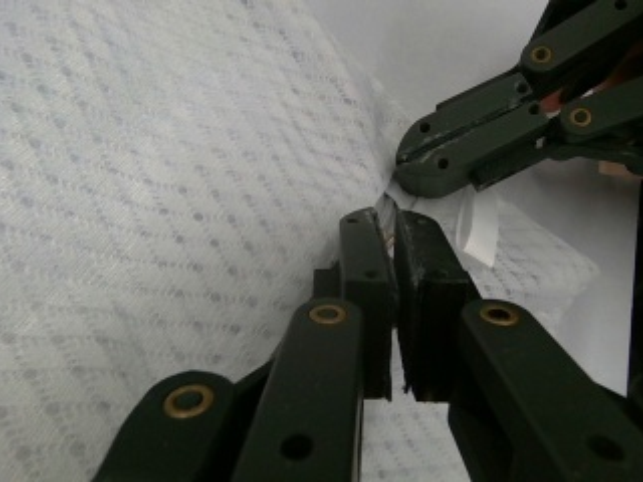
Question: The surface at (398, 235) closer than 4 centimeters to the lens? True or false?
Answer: false

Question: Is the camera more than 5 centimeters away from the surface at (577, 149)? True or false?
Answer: true

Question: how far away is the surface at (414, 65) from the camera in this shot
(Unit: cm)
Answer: It's 15.9 centimeters away.

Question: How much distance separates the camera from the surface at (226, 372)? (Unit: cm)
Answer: Maybe 9.5 centimeters.

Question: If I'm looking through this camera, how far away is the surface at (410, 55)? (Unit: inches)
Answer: Maybe 6.3 inches.

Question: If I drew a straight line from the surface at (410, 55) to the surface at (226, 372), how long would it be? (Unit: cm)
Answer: They're about 12.8 centimeters apart.

